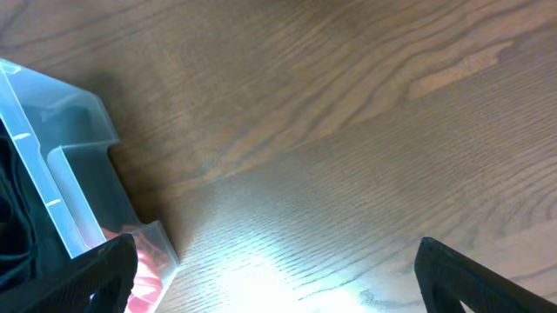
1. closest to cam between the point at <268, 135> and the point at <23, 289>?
the point at <23, 289>
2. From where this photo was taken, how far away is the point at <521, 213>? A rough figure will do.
0.31m
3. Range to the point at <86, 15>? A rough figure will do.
0.32m
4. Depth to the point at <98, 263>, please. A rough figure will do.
0.08m
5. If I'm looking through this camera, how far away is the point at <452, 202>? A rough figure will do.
0.31m
